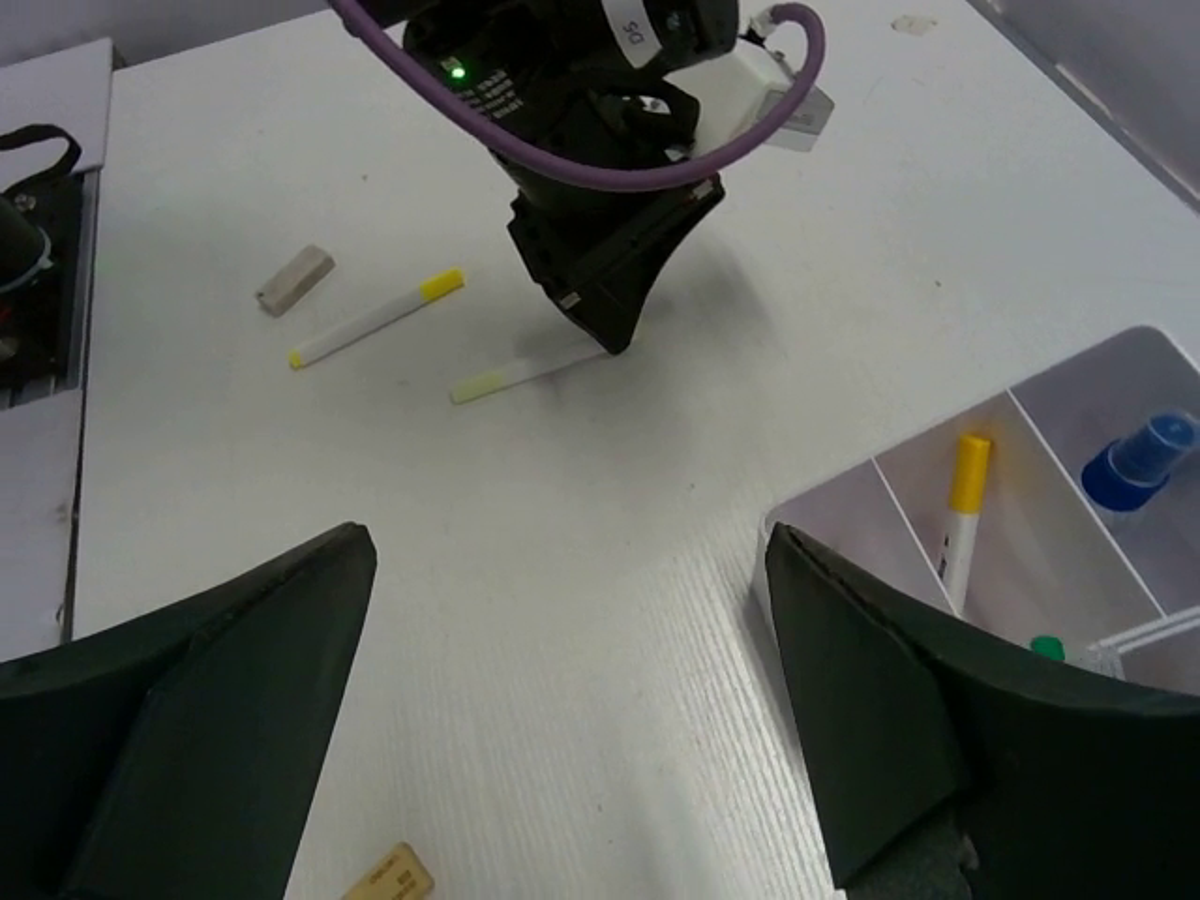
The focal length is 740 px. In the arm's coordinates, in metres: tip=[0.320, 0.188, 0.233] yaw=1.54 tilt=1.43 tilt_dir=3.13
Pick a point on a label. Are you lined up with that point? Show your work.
Label: at (644, 36)
Where the gripper would land if lowered vertically: (633, 740)
Offset right in the image ≈ 0.018 m
Offset up in the image ≈ 0.186 m
Image right, in the arm's axes = (cos(yaw), sin(yaw)) = (cos(1.54), sin(1.54)) = (0.031, 1.000)
Image up, in the arm's axes = (-sin(yaw), cos(yaw)) = (-1.000, 0.031)
Move = offset right * image right + offset up * image up = 0.018 * (0.031, 1.000) + 0.186 * (-1.000, 0.031) = (-0.185, 0.024) m
Goal = tip + move = (0.320, 0.188) + (-0.185, 0.024) = (0.135, 0.212) m
Length of the move = sqrt((-0.185)^2 + 0.024^2) = 0.187 m
Lined up (within 0.02 m)? 0.187 >= 0.02, so no
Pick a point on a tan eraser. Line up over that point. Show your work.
Tan eraser: at (310, 267)
Where the gripper would land if lowered vertically: (633, 740)
Offset right in the image ≈ -0.213 m
Offset up in the image ≈ 0.301 m
Image right, in the arm's axes = (cos(yaw), sin(yaw)) = (cos(1.54), sin(1.54)) = (0.031, 1.000)
Image up, in the arm's axes = (-sin(yaw), cos(yaw)) = (-1.000, 0.031)
Move = offset right * image right + offset up * image up = -0.213 * (0.031, 1.000) + 0.301 * (-1.000, 0.031) = (-0.308, -0.204) m
Goal = tip + move = (0.320, 0.188) + (-0.308, -0.204) = (0.012, -0.016) m
Length of the move = sqrt((-0.308)^2 + (-0.204)^2) = 0.369 m
Lined up to begin with (within 0.02 m)? 0.369 >= 0.02, so no
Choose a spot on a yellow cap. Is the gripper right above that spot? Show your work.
Yellow cap: at (972, 449)
Where the gripper would land if lowered vertically: (633, 740)
Offset right in the image ≈ 0.141 m
Offset up in the image ≈ 0.092 m
Image right, in the arm's axes = (cos(yaw), sin(yaw)) = (cos(1.54), sin(1.54)) = (0.031, 1.000)
Image up, in the arm's axes = (-sin(yaw), cos(yaw)) = (-1.000, 0.031)
Move = offset right * image right + offset up * image up = 0.141 * (0.031, 1.000) + 0.092 * (-1.000, 0.031) = (-0.088, 0.144) m
Goal = tip + move = (0.320, 0.188) + (-0.088, 0.144) = (0.232, 0.332) m
Length of the move = sqrt((-0.088)^2 + 0.144^2) = 0.169 m
Lined up (within 0.02 m)? 0.169 >= 0.02, so no
